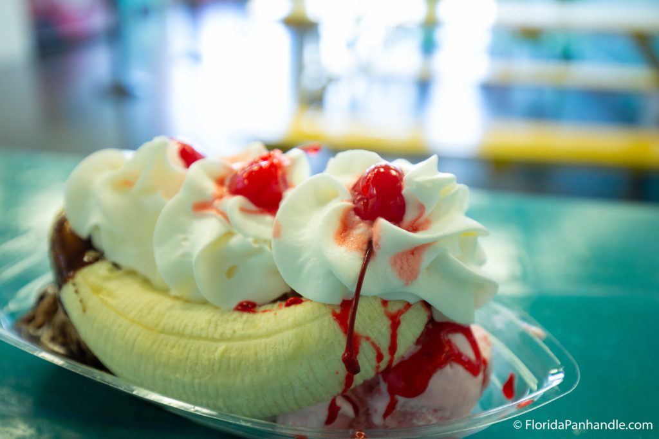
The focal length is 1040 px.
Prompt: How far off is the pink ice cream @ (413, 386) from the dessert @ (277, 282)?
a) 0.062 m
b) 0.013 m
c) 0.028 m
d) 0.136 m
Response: a) 0.062 m

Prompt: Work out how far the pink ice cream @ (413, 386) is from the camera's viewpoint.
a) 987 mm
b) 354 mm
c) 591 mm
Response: b) 354 mm

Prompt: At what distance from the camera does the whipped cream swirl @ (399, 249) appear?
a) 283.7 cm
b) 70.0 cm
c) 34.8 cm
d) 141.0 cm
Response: c) 34.8 cm

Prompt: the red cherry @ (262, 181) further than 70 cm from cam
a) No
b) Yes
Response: a) No

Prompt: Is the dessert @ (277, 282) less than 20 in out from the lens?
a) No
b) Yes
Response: b) Yes

